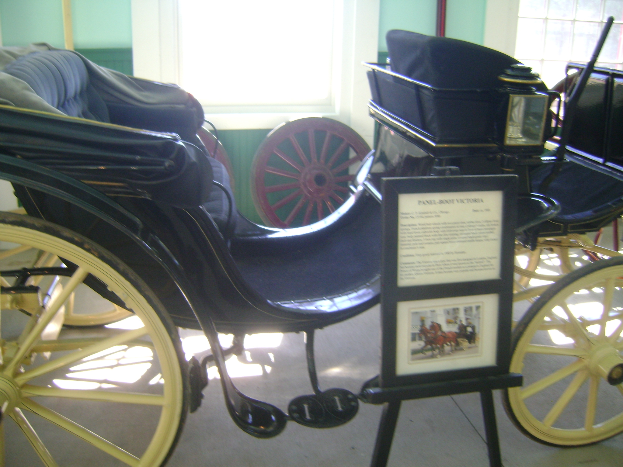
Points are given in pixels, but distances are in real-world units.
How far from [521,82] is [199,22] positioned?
8.69ft

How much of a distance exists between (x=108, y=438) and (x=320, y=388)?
29.8 inches

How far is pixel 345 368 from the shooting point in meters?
2.06

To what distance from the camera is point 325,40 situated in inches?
140

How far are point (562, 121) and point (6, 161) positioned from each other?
156 centimetres

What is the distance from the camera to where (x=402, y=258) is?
1169 millimetres

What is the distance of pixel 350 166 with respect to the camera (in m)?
3.51

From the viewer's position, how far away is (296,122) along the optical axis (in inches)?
129

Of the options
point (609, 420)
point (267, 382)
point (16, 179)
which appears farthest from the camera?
point (267, 382)

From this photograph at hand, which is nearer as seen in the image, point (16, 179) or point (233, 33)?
point (16, 179)

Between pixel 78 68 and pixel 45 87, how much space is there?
1.33ft

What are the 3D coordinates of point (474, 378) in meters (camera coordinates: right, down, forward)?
(0.42, 0.37, 1.26)

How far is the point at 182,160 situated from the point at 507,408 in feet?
3.83

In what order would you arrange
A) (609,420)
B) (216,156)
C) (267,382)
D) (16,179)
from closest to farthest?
1. (16,179)
2. (609,420)
3. (267,382)
4. (216,156)

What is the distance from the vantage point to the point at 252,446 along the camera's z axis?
5.34ft

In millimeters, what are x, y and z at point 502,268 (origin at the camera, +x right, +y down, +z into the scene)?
(474, 86, 1222)

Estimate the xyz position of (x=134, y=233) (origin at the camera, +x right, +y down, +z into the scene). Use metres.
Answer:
(-0.43, 0.00, 1.20)

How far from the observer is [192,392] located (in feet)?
4.57

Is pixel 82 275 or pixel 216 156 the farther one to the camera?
pixel 216 156

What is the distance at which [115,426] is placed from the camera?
5.56 feet

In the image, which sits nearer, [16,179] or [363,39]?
[16,179]

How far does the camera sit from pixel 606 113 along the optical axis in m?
1.95

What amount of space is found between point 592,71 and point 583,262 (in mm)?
1507
